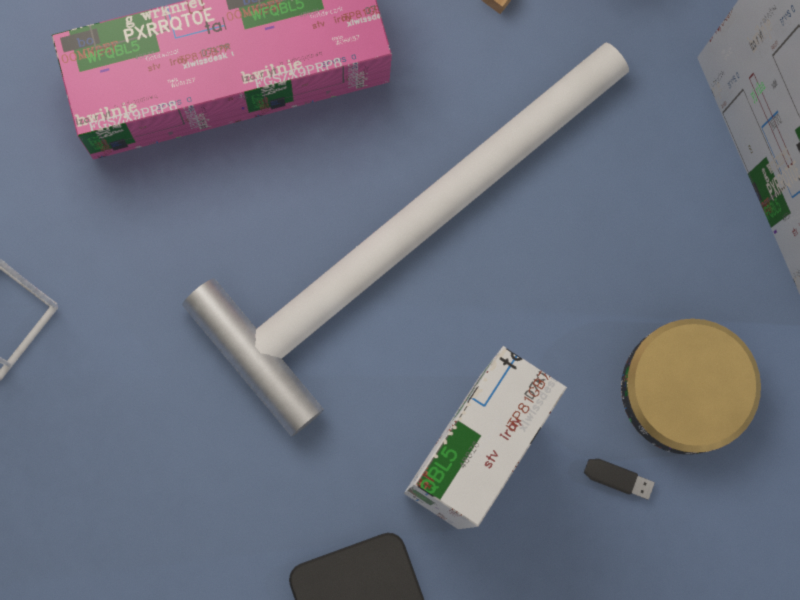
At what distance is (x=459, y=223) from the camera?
1.140 meters

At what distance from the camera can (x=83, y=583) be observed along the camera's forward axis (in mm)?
1101

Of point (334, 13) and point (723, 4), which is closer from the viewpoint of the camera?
point (334, 13)

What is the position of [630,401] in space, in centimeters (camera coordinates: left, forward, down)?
(-14.6, 109.6, 6.4)

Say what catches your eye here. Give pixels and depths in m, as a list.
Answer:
- hammer [386,246]: 1.111 m
- USB stick [618,478]: 1.113 m

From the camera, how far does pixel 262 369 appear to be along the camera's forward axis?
3.598ft

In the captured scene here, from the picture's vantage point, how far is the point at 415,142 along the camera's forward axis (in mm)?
1147

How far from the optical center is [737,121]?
44.41 inches

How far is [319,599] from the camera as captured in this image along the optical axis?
1.096 meters

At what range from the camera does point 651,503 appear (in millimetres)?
1119

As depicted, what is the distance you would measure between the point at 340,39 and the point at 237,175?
120 millimetres

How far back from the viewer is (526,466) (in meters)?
1.120

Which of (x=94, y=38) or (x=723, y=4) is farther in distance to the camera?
(x=723, y=4)

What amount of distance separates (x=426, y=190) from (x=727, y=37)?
0.213 m

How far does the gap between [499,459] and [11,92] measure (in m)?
0.430

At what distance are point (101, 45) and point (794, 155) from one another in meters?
0.431

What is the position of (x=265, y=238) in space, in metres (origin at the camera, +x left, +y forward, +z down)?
(0.088, 1.135, -0.040)
